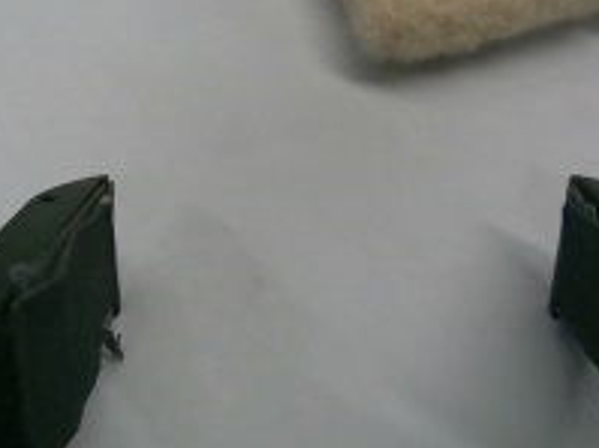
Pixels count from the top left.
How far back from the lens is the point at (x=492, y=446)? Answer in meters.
0.100 meters
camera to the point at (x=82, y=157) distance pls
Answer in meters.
0.119 meters
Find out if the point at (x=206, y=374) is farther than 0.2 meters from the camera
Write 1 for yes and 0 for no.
0
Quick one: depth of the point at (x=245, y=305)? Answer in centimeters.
10.8 centimeters
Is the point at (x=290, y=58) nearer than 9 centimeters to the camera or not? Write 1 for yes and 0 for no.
0
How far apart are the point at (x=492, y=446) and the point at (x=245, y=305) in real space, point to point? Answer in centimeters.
4.3 centimeters
